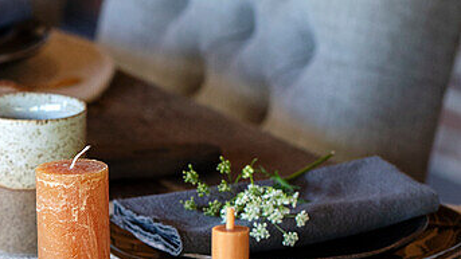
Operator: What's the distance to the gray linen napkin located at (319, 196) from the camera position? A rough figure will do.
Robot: ~7 feet
